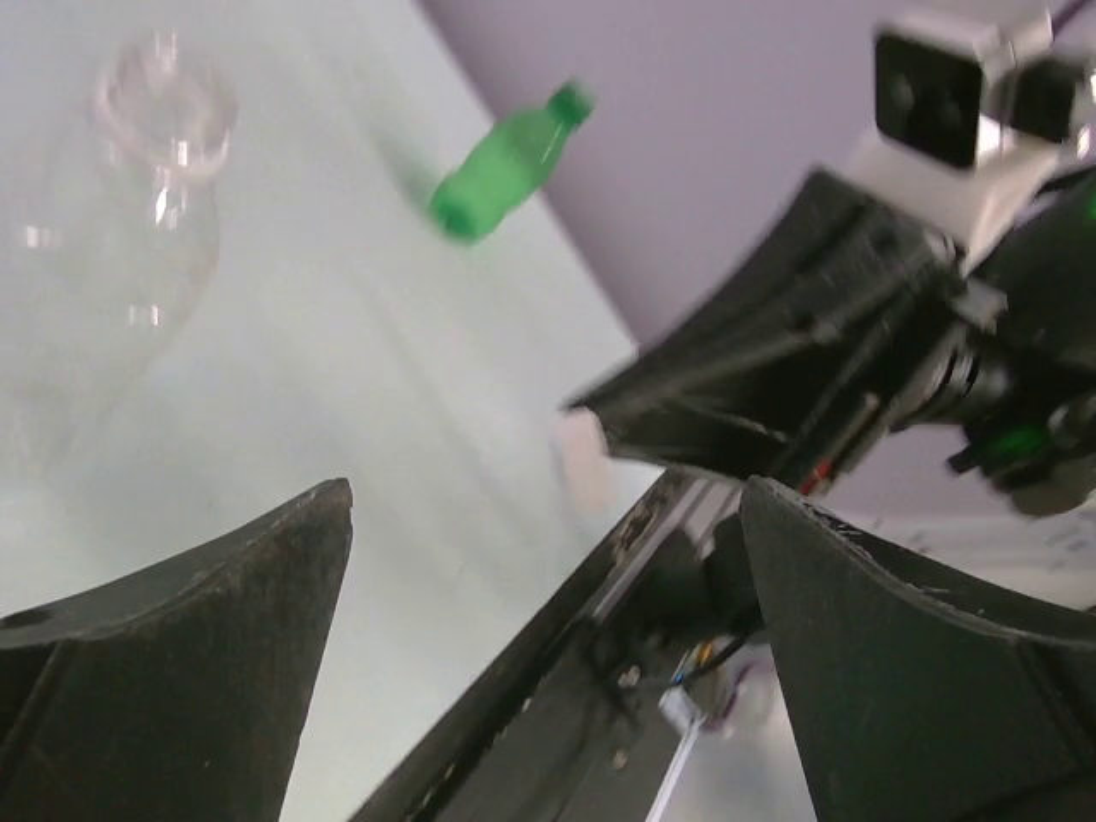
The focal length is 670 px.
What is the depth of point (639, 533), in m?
0.587
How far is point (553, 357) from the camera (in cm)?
61.5
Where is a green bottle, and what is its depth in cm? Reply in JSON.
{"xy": [516, 158], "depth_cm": 53.1}
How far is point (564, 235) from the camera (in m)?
0.740
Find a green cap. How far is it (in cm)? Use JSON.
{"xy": [569, 103], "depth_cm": 50.1}
